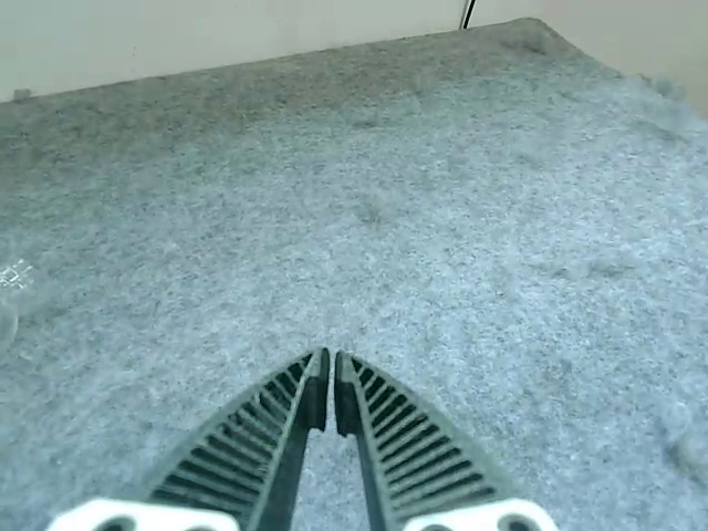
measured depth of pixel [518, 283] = 259 millimeters.
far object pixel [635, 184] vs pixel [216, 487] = Pixel [635, 184].
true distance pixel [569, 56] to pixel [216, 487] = 489 millimeters.
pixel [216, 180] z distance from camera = 308 millimeters.
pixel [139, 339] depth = 225 millimeters.
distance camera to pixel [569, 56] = 461 millimeters.
